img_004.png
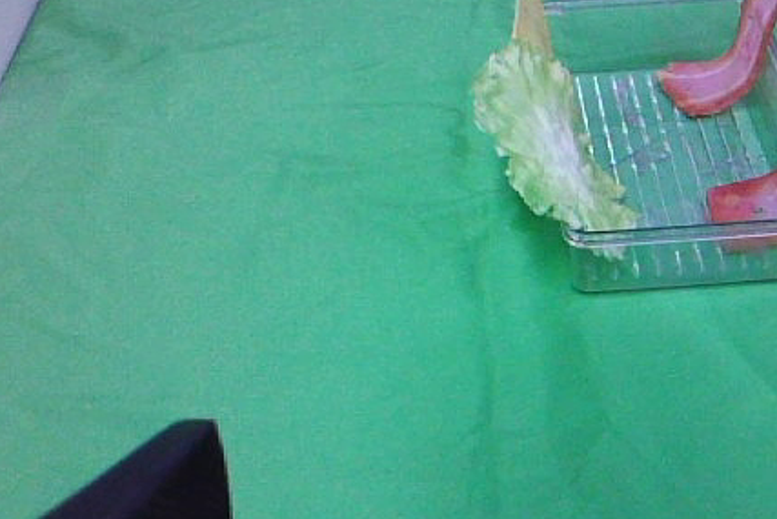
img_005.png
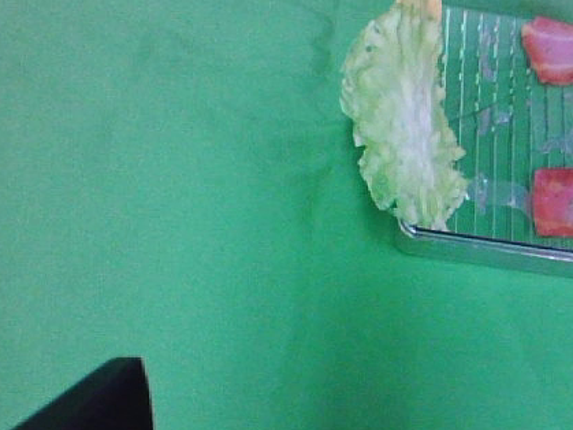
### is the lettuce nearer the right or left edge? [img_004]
right

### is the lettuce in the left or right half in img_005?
right

